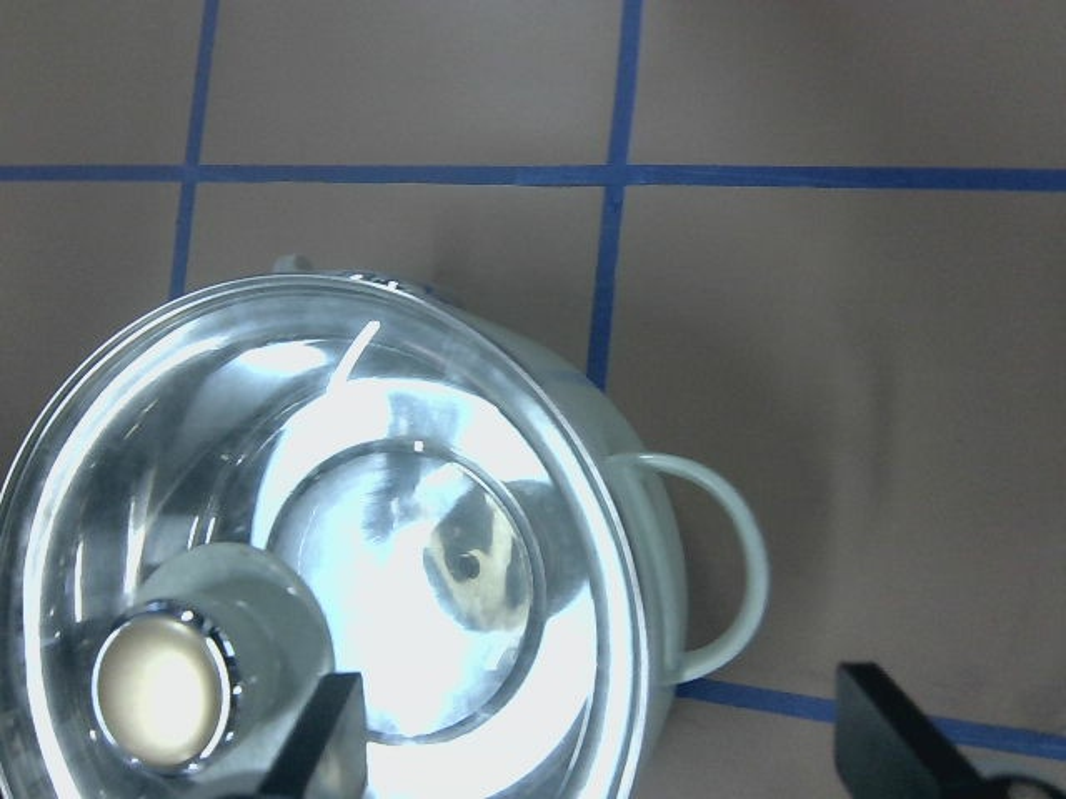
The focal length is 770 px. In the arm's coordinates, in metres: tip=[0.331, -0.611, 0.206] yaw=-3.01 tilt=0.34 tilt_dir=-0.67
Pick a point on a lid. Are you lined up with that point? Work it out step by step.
Lid: pixel (330, 423)
Where the gripper would land: (638, 629)
Offset right in the picture ≈ -0.136 m
Offset up in the picture ≈ 0.075 m
Picture right, in the arm's axes = (cos(yaw), sin(yaw)) = (cos(-3.01), sin(-3.01)) = (-0.991, -0.131)
Picture up, in the arm's axes = (-sin(yaw), cos(yaw)) = (0.131, -0.991)
Move = offset right * picture right + offset up * picture up = -0.136 * (-0.991, -0.131) + 0.075 * (0.131, -0.991) = (0.145, -0.057) m
Target = tip + move = (0.331, -0.611) + (0.145, -0.057) = (0.476, -0.668) m
Length of the move = sqrt(0.145^2 + (-0.057)^2) = 0.156 m
Lined up (within 0.02 m)? 0.156 >= 0.02, so no
